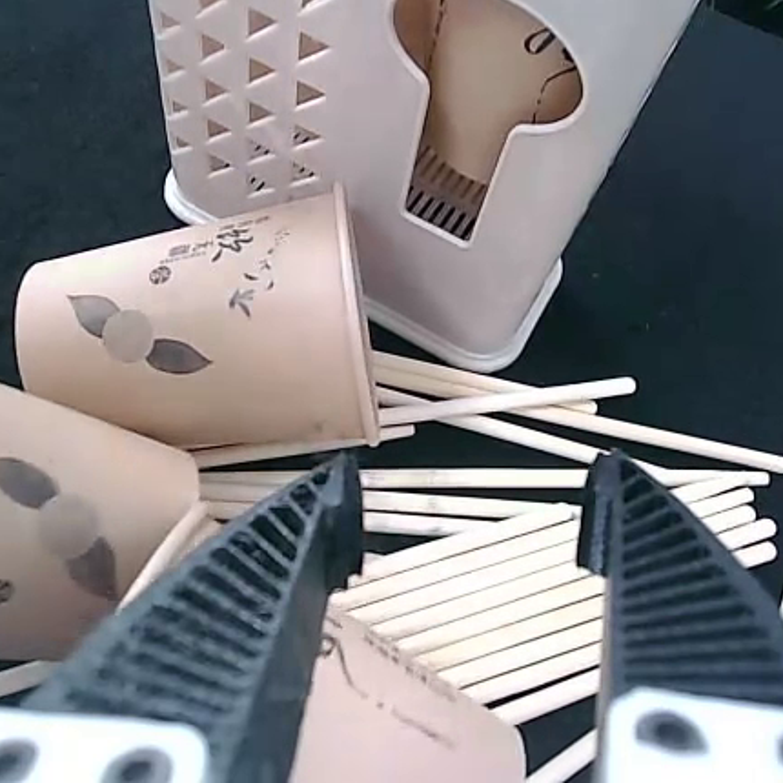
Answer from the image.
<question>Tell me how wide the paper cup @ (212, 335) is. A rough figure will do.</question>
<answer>0.06 m</answer>
